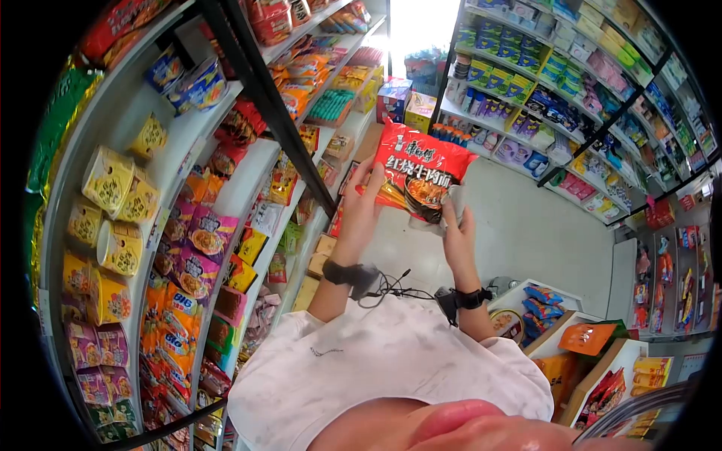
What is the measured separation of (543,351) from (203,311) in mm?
1239

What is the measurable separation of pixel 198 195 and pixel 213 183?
7.2 cm

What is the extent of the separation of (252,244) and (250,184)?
343 millimetres

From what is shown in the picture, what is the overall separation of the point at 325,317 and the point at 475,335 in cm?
29.3

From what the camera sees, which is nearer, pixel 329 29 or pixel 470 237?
pixel 470 237

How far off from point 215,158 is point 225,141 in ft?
0.233

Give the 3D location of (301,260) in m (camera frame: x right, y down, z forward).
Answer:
(-0.397, 0.155, 1.166)

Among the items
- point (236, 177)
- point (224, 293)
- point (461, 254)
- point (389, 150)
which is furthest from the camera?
point (224, 293)

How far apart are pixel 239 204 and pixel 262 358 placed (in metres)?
0.563

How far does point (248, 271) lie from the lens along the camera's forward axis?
0.889 metres

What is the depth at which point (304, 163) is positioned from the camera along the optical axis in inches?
33.22

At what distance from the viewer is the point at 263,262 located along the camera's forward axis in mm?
902

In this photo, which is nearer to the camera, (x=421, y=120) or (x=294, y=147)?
(x=294, y=147)

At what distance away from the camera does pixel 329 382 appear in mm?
215

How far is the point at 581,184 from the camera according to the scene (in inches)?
58.48

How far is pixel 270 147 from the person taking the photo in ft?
2.340

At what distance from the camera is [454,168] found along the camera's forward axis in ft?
1.170

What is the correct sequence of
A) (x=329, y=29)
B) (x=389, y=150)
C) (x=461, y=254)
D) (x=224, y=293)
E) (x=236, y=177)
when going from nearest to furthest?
(x=389, y=150) < (x=461, y=254) < (x=236, y=177) < (x=224, y=293) < (x=329, y=29)

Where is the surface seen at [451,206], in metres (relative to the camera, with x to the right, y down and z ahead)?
(0.125, -0.042, 0.374)

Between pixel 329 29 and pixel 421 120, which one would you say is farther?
pixel 421 120

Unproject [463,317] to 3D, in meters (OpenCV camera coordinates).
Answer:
(0.172, 0.172, 0.416)

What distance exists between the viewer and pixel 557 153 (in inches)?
49.37

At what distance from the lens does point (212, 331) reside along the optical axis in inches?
30.57
